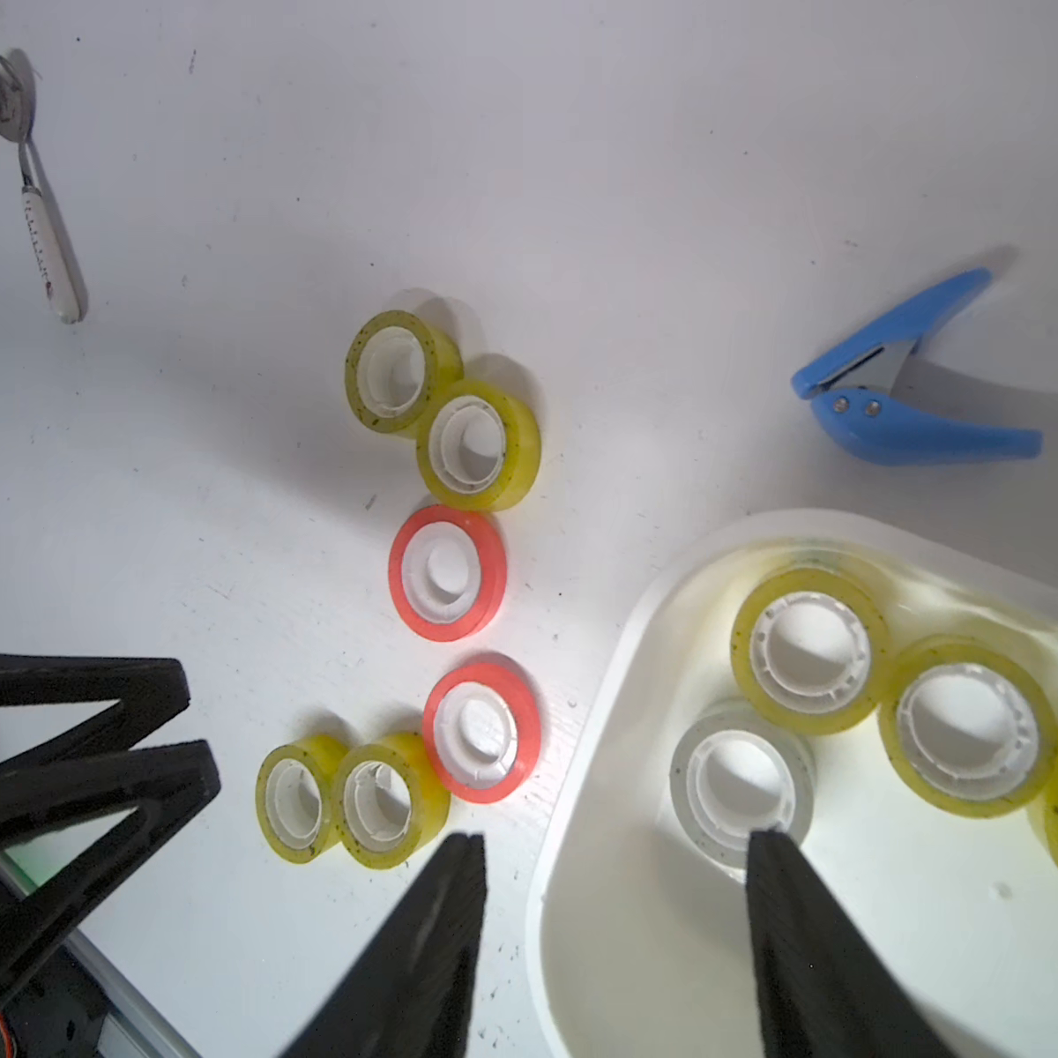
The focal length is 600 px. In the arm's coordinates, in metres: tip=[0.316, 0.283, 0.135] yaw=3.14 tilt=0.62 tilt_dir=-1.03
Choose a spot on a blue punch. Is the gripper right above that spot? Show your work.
Blue punch: at (915, 431)
Where the gripper would land: (726, 702)
Offset right in the picture ≈ 0.058 m
Offset up in the picture ≈ 0.080 m
Picture right, in the arm's axes = (cos(yaw), sin(yaw)) = (cos(3.14), sin(3.14)) = (-1.000, 0.002)
Picture up, in the arm's axes = (-sin(yaw), cos(yaw)) = (-0.002, -1.000)
Move = offset right * picture right + offset up * picture up = 0.058 * (-1.000, 0.002) + 0.080 * (-0.002, -1.000) = (-0.058, -0.080) m
Goal = tip + move = (0.316, 0.283) + (-0.058, -0.080) = (0.258, 0.203) m
Distance to move = sqrt((-0.058)^2 + (-0.080)^2) = 0.099 m
Lined up (within 0.02 m)? 0.099 >= 0.02, so no
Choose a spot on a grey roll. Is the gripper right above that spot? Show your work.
Grey roll: at (741, 786)
Where the gripper would land: (726, 702)
Offset right in the picture ≈ 0.004 m
Offset up in the picture ≈ -0.030 m
Picture right, in the arm's axes = (cos(yaw), sin(yaw)) = (cos(3.14), sin(3.14)) = (-1.000, 0.002)
Picture up, in the arm's axes = (-sin(yaw), cos(yaw)) = (-0.002, -1.000)
Move = offset right * picture right + offset up * picture up = 0.004 * (-1.000, 0.002) + (-0.030) * (-0.002, -1.000) = (-0.004, 0.030) m
Goal = tip + move = (0.316, 0.283) + (-0.004, 0.030) = (0.312, 0.313) m
Distance to move = sqrt((-0.004)^2 + 0.030^2) = 0.030 m
Lined up (within 0.02 m)? 0.030 >= 0.02, so no
